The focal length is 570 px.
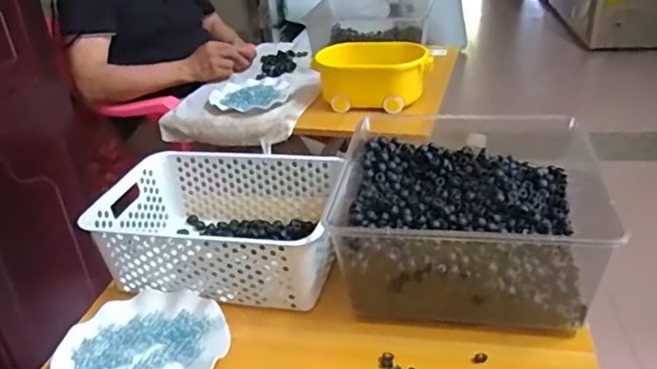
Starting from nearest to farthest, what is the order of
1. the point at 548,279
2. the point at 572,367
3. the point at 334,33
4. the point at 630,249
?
the point at 572,367 < the point at 548,279 < the point at 630,249 < the point at 334,33

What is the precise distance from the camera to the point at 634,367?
3.744 ft

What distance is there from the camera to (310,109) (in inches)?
48.66

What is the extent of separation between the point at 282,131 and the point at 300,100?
0.401 ft

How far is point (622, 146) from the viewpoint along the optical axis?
2.04 metres

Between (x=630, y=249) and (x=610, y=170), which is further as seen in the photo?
(x=610, y=170)

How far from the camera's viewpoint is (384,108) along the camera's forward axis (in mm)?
1168

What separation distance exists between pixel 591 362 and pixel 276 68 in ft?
3.58

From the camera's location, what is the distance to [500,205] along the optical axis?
0.71 m

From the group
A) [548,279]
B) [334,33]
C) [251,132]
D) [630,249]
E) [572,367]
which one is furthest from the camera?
[334,33]

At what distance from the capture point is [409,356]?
0.61 meters

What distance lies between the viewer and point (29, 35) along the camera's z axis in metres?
1.00

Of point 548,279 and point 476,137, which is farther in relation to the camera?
point 476,137

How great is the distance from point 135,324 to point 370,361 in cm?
28.1

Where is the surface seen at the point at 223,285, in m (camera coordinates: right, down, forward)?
(-0.125, 0.120, 0.680)

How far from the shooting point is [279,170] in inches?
32.10

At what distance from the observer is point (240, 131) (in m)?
1.19

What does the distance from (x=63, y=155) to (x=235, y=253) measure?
65.9 centimetres

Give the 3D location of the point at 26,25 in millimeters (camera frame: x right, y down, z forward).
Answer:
(-527, -277, 992)

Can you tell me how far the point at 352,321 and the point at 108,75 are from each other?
3.258 ft

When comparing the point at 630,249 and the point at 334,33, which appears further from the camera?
the point at 334,33

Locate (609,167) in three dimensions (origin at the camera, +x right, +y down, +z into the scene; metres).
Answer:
(0.806, -0.048, 1.638)

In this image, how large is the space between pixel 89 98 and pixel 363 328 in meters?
1.00
